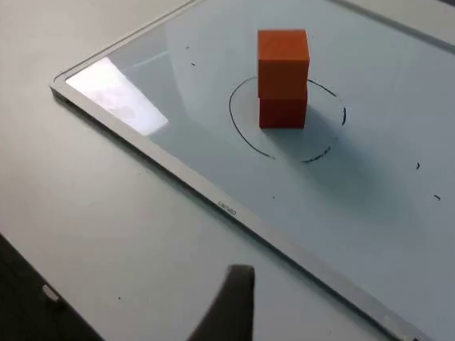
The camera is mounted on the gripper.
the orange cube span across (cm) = 5
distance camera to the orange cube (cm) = 47
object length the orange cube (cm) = 11
